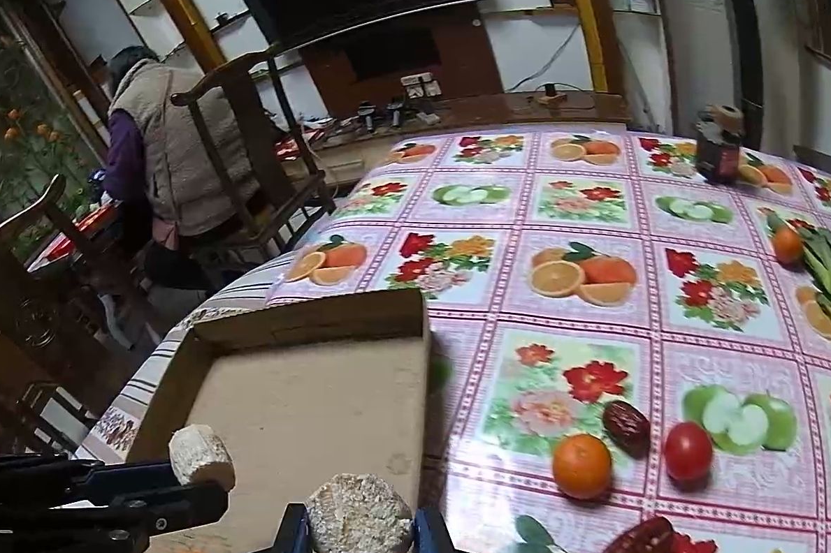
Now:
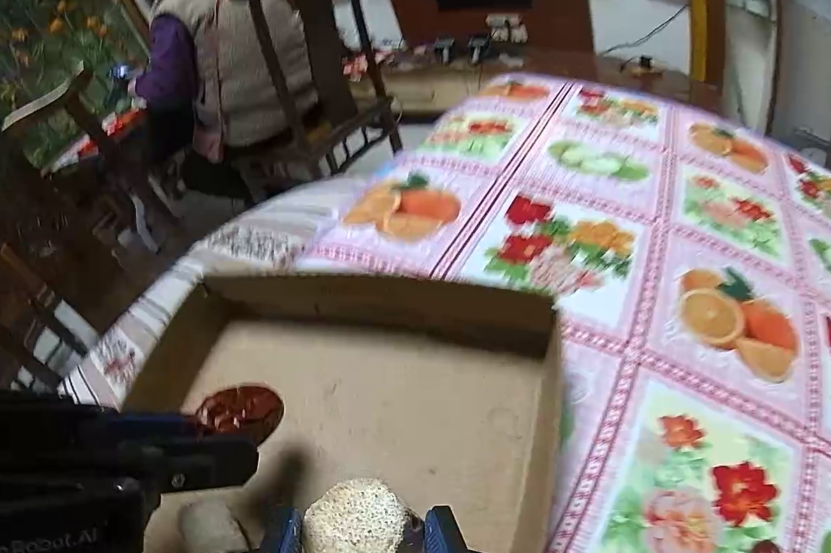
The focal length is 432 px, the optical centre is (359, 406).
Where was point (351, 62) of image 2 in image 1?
[284, 145]
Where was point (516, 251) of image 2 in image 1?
[408, 272]
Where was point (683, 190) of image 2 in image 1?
[539, 196]
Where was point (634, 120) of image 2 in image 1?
[503, 152]
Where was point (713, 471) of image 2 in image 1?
[564, 373]
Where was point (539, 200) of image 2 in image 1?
[425, 233]
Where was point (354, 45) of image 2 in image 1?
[284, 127]
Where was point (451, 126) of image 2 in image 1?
[360, 193]
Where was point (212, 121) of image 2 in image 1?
[166, 213]
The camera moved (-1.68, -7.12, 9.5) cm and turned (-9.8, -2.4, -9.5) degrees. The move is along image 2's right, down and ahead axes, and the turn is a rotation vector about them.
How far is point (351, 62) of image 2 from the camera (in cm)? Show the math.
Match in image 1: (284, 145)
Lens distortion: too large to triangulate
Depth by eye ≈ 178.2 cm
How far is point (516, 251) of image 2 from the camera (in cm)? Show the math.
Match in image 1: (408, 272)
Lens distortion: too large to triangulate
Depth by eye ≈ 24.4 cm
